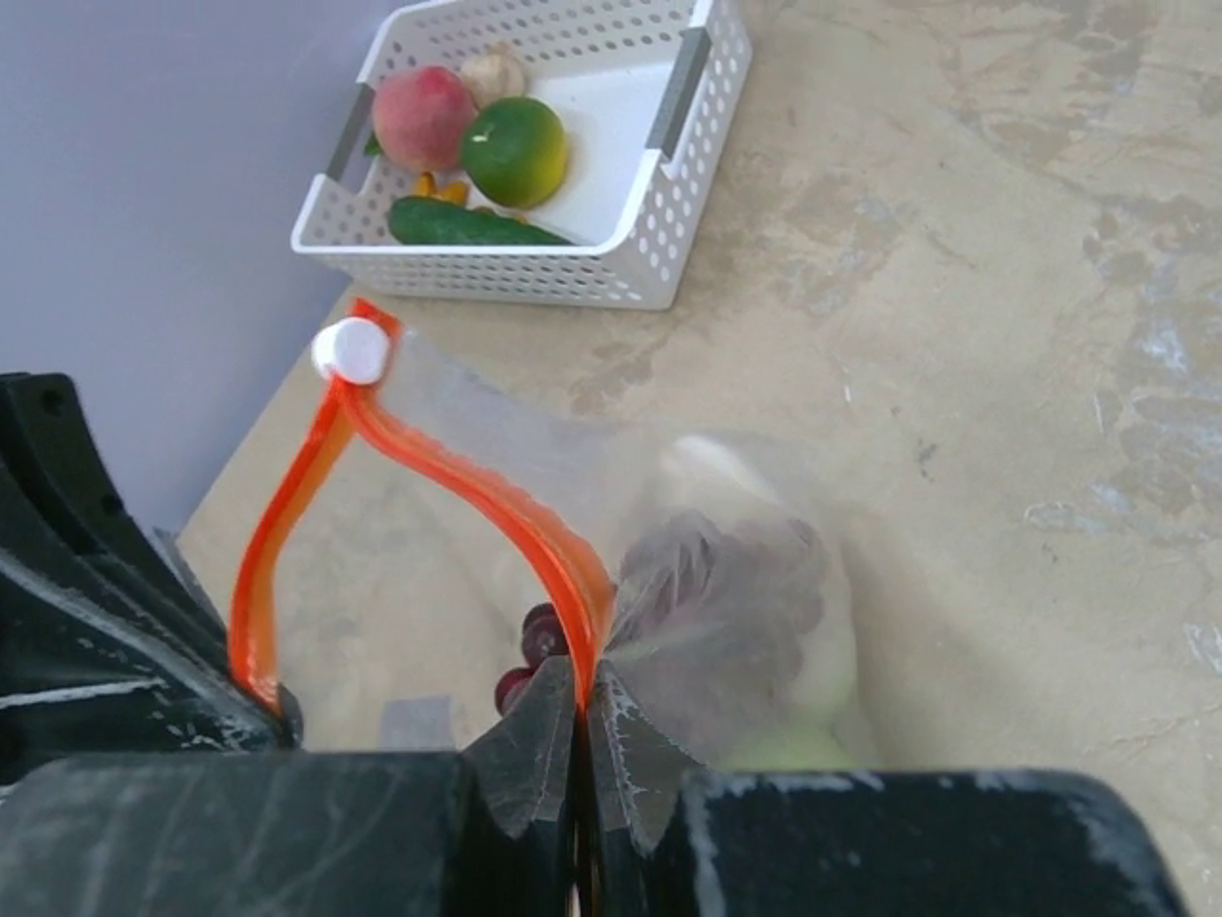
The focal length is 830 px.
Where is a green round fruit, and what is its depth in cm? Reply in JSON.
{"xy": [514, 144], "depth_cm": 55.2}
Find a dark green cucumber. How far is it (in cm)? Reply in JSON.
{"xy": [428, 220], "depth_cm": 55.9}
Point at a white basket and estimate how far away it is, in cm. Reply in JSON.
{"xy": [636, 62], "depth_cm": 58.4}
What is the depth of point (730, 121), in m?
0.527
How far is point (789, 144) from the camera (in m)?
0.504
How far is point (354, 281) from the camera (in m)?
0.688
